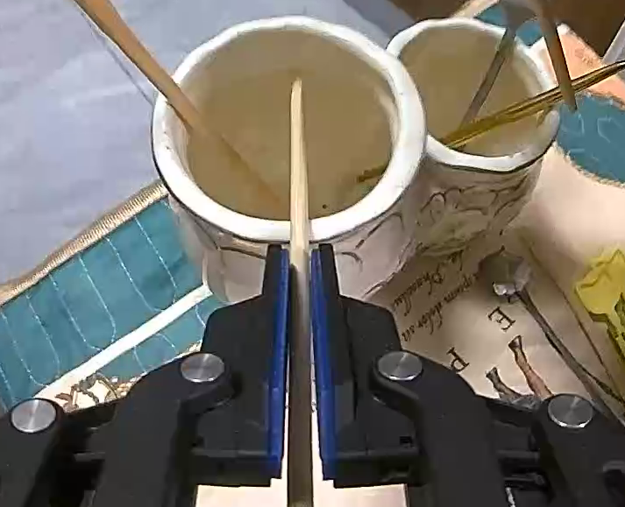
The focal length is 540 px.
What's the distance to the patterned mat at <91, 302> from the camera position, in inches? Write numbers in words.
Ten inches

which is deeper the point at <531, 165> or the larger cream ceramic holder at <244, 230>
The point at <531, 165>

I need to know which is nearer the camera, the worktop at <478, 348> or the smaller cream holder at <486, 172>.
The smaller cream holder

